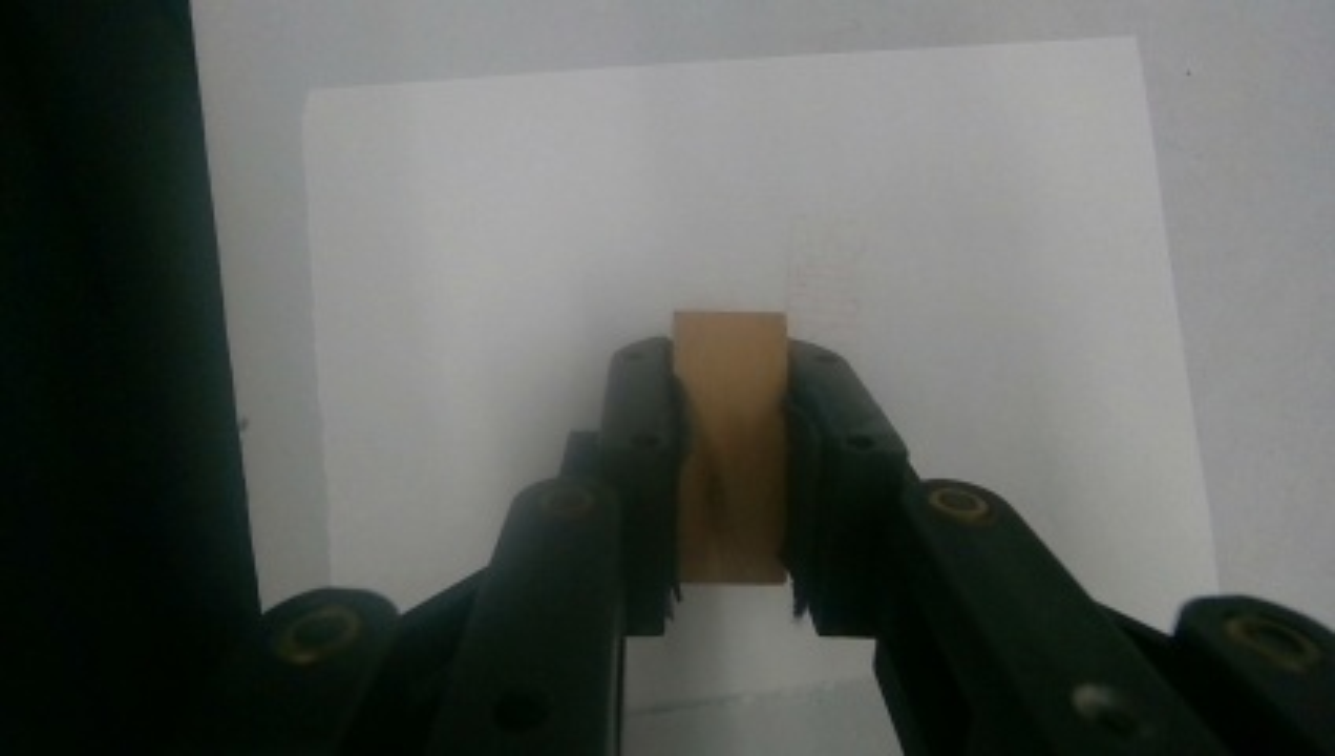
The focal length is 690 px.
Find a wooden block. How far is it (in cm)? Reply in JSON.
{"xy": [728, 344], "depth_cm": 9.0}
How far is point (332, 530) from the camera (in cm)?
10.7
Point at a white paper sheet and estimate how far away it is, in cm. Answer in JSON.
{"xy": [905, 196], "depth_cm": 11.7}
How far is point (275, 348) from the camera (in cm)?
10.9
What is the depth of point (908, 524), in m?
0.07
